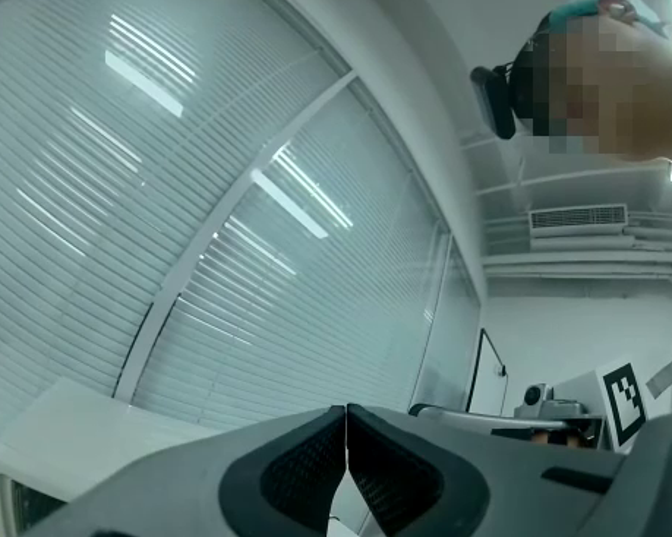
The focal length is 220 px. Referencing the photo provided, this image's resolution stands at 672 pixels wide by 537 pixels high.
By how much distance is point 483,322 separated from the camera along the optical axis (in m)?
1.980

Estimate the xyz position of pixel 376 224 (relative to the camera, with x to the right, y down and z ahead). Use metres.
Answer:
(0.159, -0.174, 0.857)

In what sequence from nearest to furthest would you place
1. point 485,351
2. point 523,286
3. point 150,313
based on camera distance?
1. point 150,313
2. point 485,351
3. point 523,286

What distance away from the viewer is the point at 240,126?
0.498m

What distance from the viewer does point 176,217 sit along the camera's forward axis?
39.2 cm

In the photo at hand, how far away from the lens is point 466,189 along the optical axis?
185.7 cm

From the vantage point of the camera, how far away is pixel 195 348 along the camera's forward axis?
1.288ft

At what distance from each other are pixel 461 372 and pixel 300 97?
1.946 metres

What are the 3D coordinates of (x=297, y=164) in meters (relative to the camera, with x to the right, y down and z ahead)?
(-0.109, -0.304, 0.618)

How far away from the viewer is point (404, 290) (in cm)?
96.6

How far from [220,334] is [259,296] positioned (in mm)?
127

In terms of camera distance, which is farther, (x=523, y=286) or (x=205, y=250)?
(x=523, y=286)

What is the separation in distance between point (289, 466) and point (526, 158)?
2.635 m

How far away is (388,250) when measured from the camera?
2.941 feet

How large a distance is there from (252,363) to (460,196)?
1918 mm

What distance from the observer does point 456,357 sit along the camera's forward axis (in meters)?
1.381

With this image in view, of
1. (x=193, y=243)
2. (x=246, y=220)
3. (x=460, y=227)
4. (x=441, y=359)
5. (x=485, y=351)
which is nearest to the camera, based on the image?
(x=193, y=243)

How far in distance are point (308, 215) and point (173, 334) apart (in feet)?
1.482

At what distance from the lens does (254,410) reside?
0.457 meters

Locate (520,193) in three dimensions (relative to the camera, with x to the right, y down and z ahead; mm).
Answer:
(1926, -843, 1905)

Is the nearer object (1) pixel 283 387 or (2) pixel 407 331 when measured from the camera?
(1) pixel 283 387

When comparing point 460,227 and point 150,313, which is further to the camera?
point 460,227

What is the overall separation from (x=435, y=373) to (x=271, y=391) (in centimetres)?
102.9
